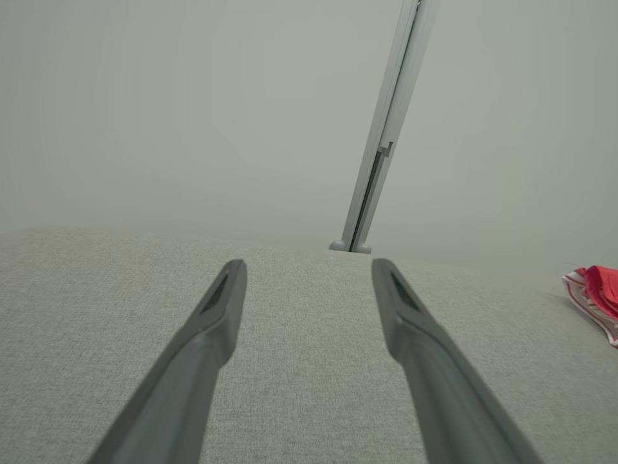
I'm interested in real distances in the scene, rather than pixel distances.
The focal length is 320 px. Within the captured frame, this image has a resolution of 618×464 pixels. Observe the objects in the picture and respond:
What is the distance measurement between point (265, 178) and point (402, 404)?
22.93 inches

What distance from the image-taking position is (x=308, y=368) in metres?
0.245

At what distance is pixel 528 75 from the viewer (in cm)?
68.9

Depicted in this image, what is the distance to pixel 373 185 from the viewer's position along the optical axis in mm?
767

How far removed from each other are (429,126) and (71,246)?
0.700 meters

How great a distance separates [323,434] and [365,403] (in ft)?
0.137

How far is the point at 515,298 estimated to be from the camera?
1.418 feet

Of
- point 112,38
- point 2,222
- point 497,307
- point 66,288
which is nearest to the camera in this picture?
point 66,288

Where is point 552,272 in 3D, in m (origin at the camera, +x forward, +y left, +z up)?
(0.923, -0.741, -0.124)

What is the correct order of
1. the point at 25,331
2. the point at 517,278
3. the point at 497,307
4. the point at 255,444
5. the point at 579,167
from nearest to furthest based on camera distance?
1. the point at 255,444
2. the point at 25,331
3. the point at 497,307
4. the point at 517,278
5. the point at 579,167

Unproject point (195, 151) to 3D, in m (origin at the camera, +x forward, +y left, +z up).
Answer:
(0.687, 0.244, 0.173)

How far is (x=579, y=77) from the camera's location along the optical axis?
0.699 meters

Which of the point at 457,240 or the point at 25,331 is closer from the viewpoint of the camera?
the point at 25,331

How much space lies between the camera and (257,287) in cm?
33.8

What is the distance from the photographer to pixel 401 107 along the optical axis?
2.278ft

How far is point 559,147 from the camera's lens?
30.12 inches

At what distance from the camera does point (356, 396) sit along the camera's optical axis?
0.748ft

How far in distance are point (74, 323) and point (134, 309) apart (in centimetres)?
4.5

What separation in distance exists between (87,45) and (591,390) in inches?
35.51

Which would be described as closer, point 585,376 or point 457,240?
point 585,376

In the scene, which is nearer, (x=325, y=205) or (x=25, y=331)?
(x=25, y=331)

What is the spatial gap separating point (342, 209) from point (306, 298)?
47.2cm

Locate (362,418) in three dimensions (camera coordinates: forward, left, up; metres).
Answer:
(0.213, -0.038, -0.131)
